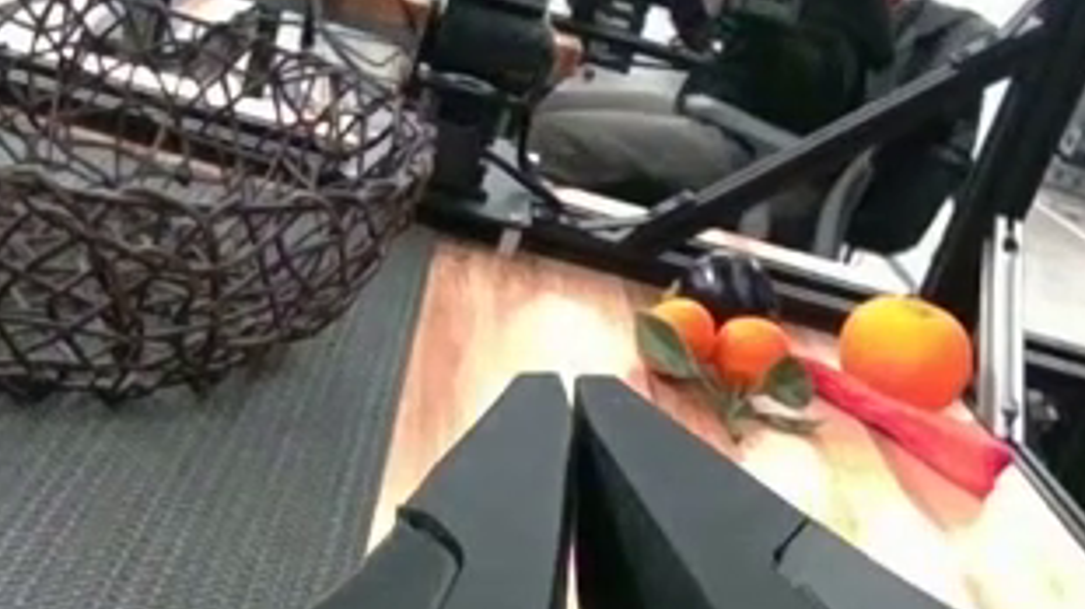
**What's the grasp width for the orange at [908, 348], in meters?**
About 0.077 m

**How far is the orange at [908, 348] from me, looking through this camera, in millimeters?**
About 664 mm

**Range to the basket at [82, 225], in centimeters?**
About 37.8 cm

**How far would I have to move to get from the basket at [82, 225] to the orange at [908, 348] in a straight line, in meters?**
About 0.483 m

